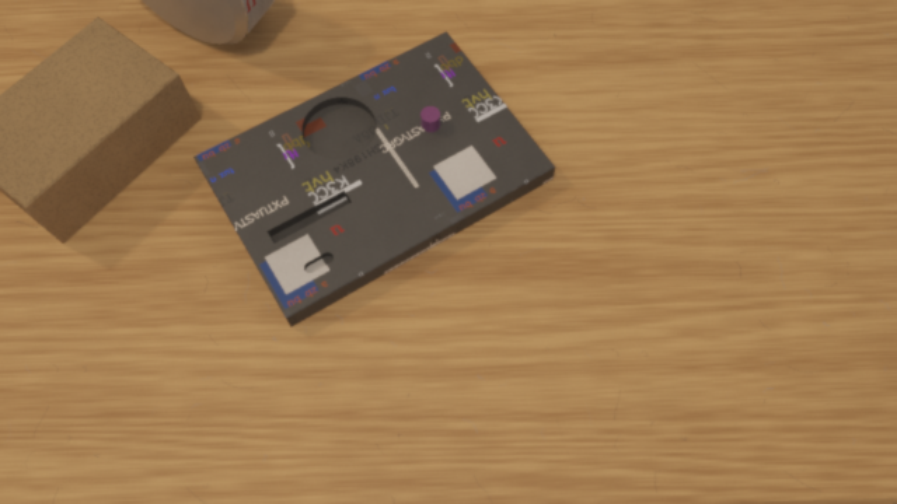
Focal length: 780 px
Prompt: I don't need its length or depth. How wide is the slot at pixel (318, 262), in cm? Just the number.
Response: 0.6

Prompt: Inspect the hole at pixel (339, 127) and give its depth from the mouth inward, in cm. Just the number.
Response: 0.6

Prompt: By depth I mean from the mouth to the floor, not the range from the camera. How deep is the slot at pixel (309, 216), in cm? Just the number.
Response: 0.6

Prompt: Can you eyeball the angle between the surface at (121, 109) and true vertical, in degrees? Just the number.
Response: 89

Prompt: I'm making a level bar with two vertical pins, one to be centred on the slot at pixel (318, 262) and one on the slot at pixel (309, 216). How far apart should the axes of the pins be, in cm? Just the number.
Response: 2.4

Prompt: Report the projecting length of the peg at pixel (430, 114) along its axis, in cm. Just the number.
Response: 0.9

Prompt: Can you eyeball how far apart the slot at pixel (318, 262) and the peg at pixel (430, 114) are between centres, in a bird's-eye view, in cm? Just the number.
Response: 8.9

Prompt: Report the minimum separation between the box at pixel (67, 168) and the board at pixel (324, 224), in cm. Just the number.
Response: 2.1

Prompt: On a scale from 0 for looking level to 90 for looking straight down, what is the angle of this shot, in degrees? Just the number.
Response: 65

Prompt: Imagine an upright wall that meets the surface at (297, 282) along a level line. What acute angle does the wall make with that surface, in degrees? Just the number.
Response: 90

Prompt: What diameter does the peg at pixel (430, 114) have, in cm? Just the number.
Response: 0.9

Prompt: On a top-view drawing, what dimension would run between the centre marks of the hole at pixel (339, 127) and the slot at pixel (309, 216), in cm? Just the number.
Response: 5.0

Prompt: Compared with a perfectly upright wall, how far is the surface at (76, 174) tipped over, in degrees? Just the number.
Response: 1

